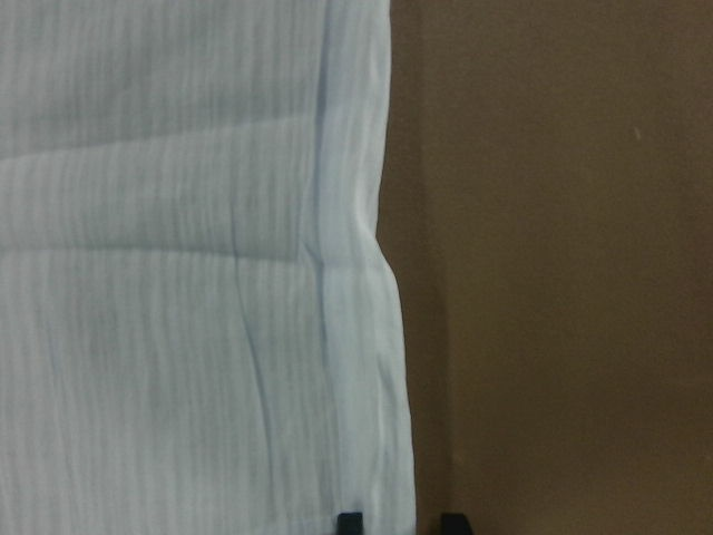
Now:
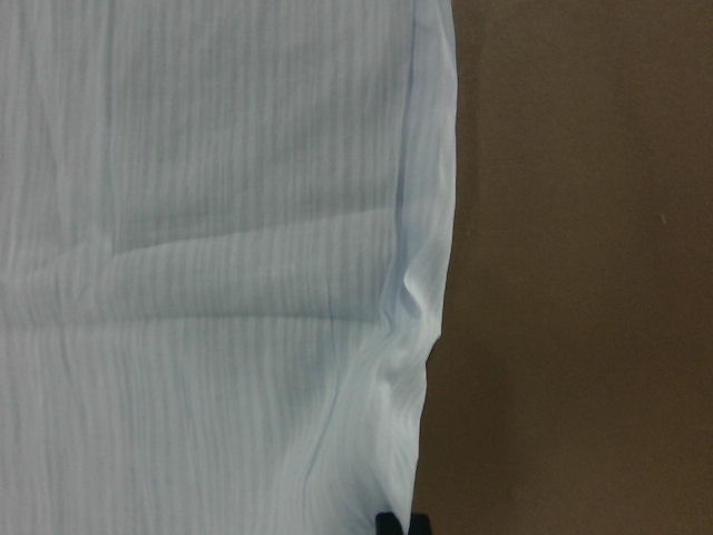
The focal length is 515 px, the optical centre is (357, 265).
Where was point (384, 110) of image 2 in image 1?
out of view
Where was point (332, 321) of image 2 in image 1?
[237, 258]
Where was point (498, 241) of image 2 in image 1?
[444, 159]
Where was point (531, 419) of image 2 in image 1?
[478, 377]
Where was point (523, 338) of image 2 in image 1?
[470, 279]
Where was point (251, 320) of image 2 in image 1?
[134, 253]
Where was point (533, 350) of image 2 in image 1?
[482, 294]
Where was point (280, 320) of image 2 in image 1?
[171, 255]
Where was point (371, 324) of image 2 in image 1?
[286, 263]
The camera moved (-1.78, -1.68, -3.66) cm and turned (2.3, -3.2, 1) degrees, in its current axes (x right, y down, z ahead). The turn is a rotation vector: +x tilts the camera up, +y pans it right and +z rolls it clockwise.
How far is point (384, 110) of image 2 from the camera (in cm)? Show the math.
In image 1: out of view, so can't triangulate
Depth ≈ 19.1 cm
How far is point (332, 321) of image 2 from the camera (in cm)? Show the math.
In image 1: (237, 258)
Lens distortion: small
With the camera's turn undone = (237, 258) rotated by (-2.3, 3.2, -1) degrees = (267, 280)
Disparity in x = 267 − 332 = -65 px
Pixels from centre = 267 − 357 = -90 px
Depth = (focal length × move right − pixels from centre × move ahead) / disparity = (515 × (-1.78) − (-90) × (-3.66)) / (-65) = (-916.7 − 329.4) / (-65) = -1246.1 / (-65) = 19.2 cm
